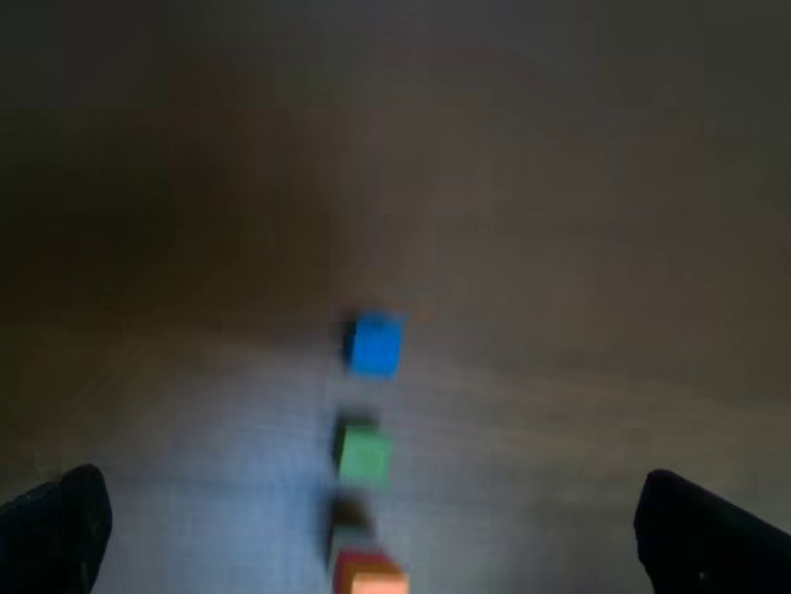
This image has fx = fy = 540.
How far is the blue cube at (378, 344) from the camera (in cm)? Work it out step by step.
True size: about 2.7 cm
Opposite edges: (351, 342), (398, 346)
Apparent size = sqrt((398 - 351)^2 + (346 - 342)^2) = 47 px
Distance from the camera = focal length * true size / apparent size = 540 * 2.7 / 47 = 31.0 cm
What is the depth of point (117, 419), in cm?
29.7
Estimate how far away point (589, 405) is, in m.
0.363
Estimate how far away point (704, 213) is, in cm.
40.8
